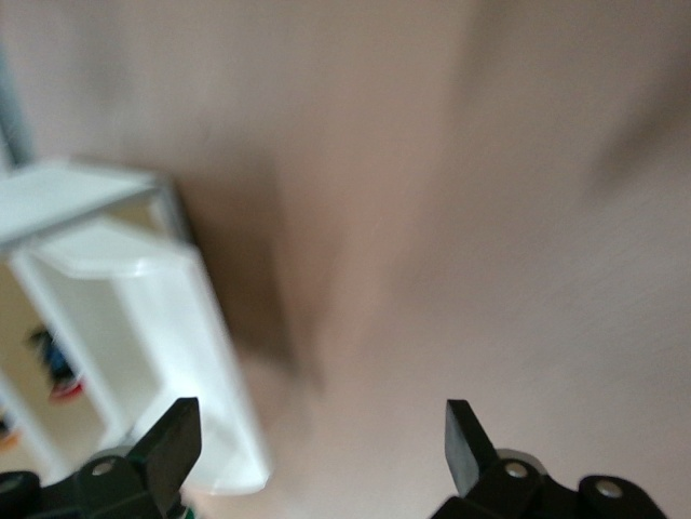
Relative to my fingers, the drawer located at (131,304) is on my left.
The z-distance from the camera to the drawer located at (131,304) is forty-seven centimetres.
